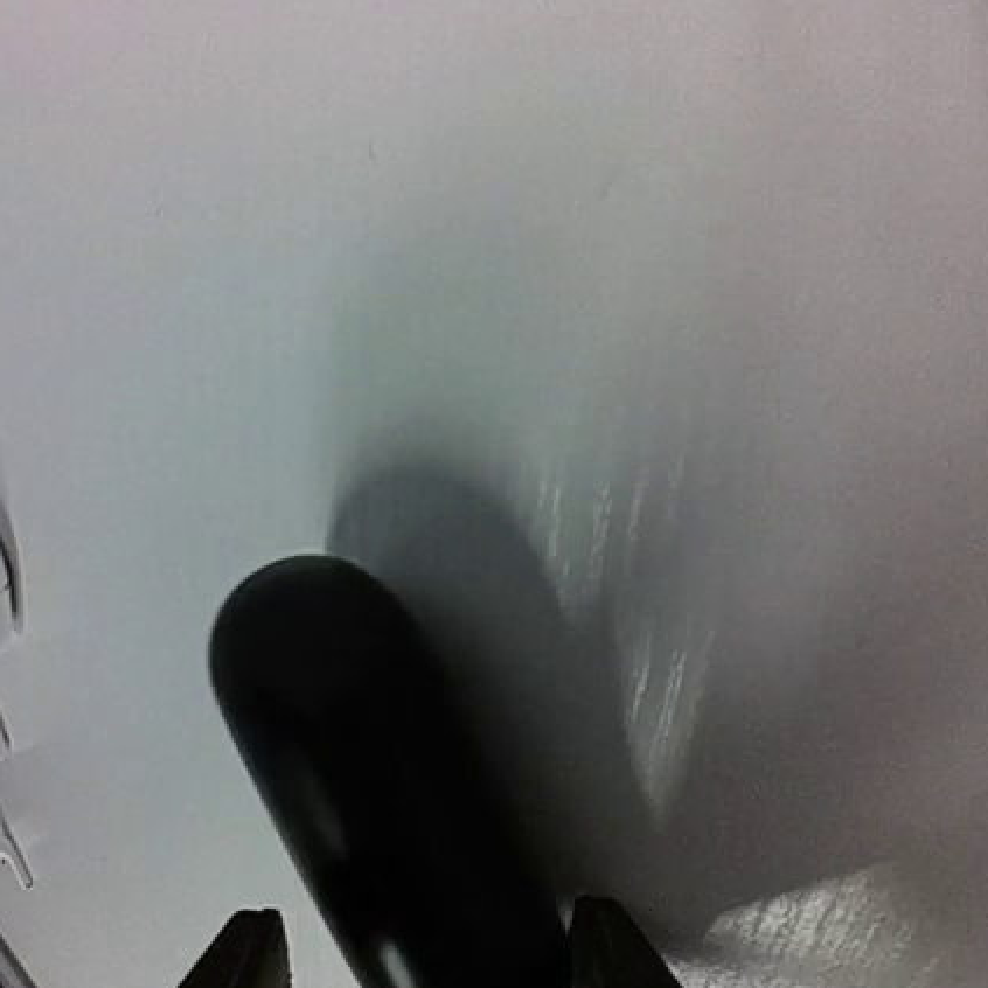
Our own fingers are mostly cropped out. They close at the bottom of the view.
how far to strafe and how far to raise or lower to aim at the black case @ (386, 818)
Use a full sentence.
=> The alignment correction needed for the black case in the gripper's own frame is 4 mm left and 24 mm up.
